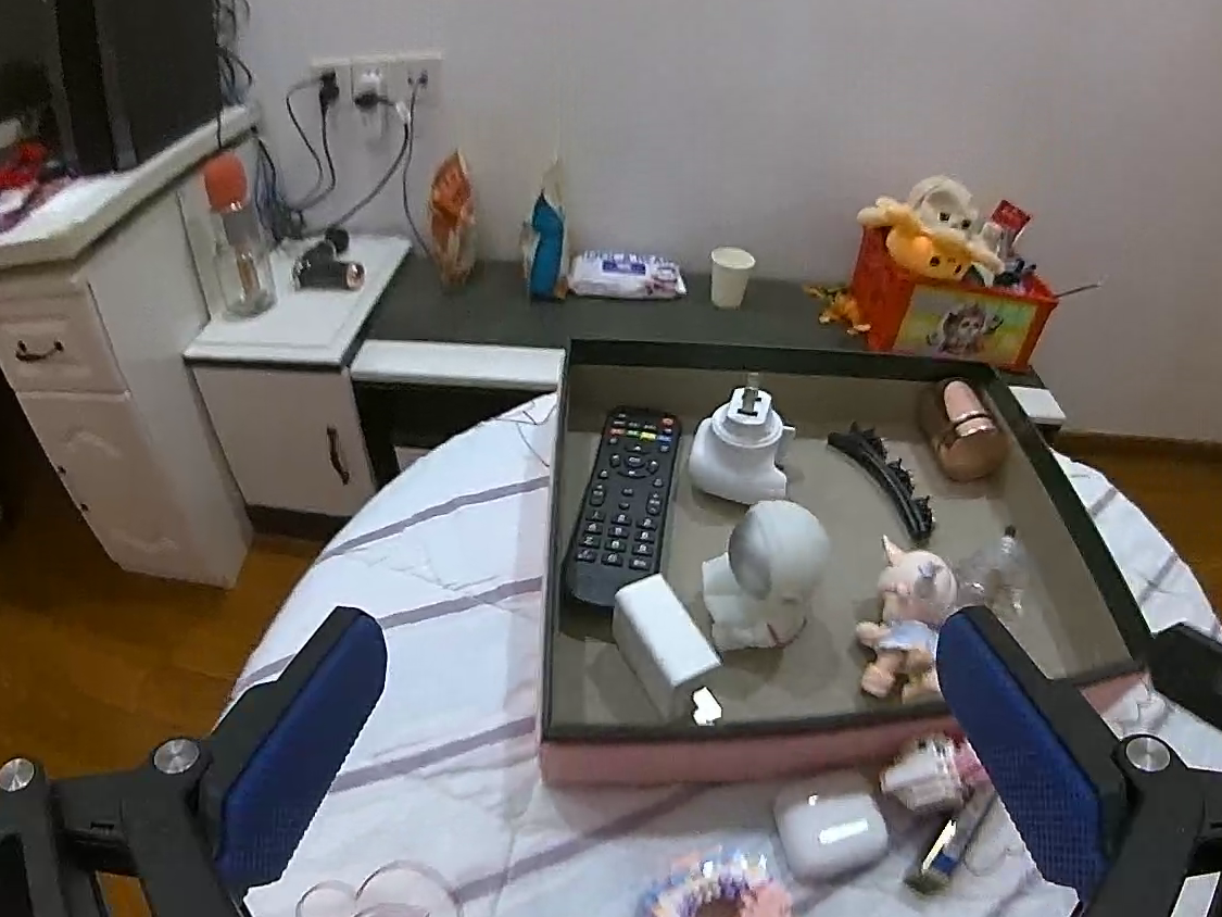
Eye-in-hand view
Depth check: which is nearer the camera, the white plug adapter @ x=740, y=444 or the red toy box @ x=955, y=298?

The white plug adapter, by the look of it.

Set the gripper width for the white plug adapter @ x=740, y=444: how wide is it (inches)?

Somewhere near 1.9 in.

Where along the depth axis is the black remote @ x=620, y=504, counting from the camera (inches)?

It's 13.2 in away.

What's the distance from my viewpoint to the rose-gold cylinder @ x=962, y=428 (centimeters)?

Roughly 37.9 cm.

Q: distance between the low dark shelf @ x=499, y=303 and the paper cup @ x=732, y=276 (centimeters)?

Straight line: 39.3 cm.

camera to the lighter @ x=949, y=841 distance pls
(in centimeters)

It's roughly 21.4 cm from the lens.

